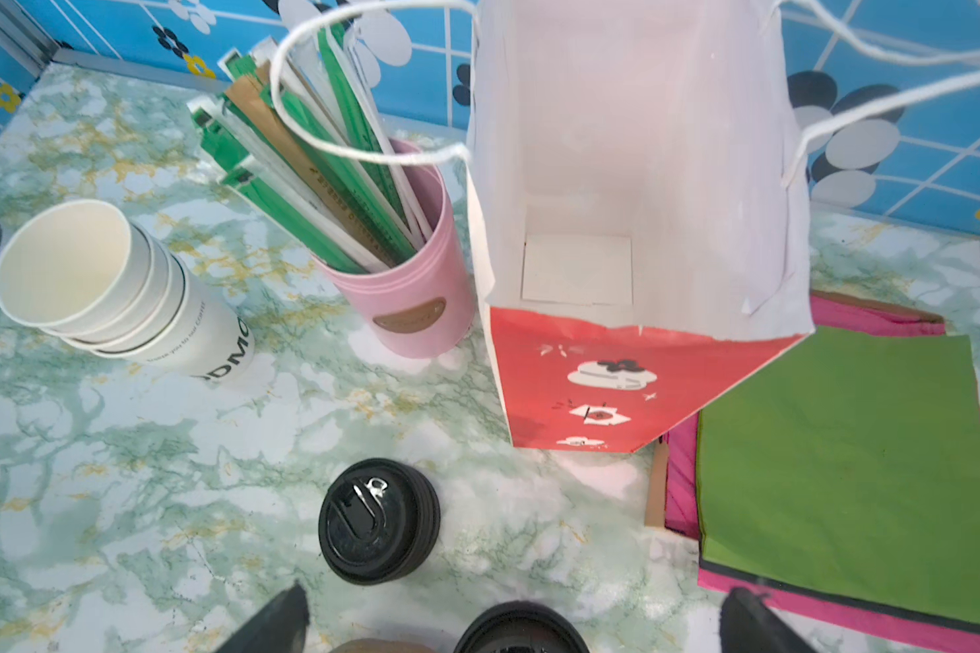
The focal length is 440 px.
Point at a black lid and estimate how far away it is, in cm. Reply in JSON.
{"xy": [380, 507], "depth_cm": 33.8}
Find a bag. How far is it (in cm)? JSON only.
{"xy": [635, 147], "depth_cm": 35.1}
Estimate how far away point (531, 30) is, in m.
0.268
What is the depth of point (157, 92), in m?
0.545
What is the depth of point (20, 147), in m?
0.526
